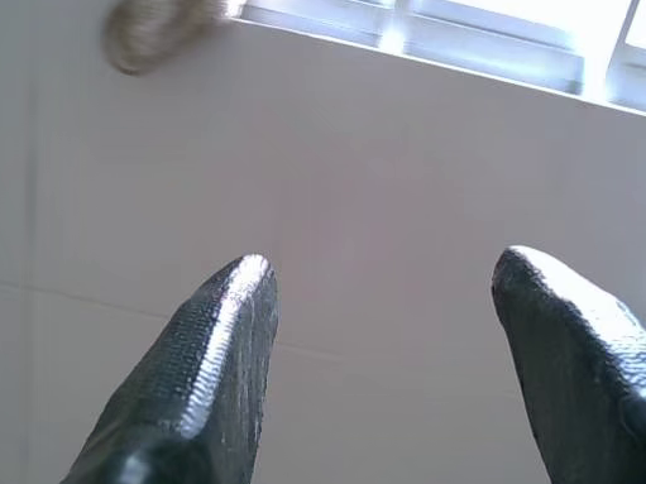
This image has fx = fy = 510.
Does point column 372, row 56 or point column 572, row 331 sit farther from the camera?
point column 372, row 56
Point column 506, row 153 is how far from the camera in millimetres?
Roughly 362 millimetres.
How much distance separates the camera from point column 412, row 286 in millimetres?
About 395 millimetres from the camera.
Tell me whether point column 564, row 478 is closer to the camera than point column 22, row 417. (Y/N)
Y
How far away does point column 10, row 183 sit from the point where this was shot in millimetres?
391 millimetres, roughly.
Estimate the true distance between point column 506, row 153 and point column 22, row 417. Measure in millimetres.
It comes to 458 millimetres.
